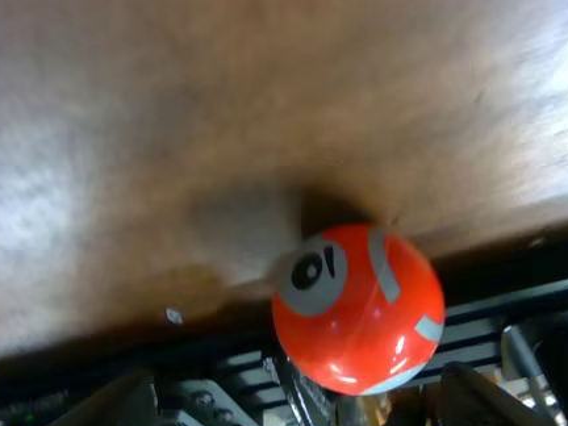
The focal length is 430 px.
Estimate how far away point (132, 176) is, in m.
0.147
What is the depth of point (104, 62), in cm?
12.1
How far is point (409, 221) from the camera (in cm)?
16.4
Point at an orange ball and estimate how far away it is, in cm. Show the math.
Location: (358, 300)
Opposite edges: (290, 261), (427, 359)
Size in pixels = sqrt((427 - 290)^2 + (359 - 261)^2) = 168 px
Physical size: about 5.3 cm
Depth = focal length * physical size / size in pixels = 430 * 5.3 / 168 = 13.6 cm
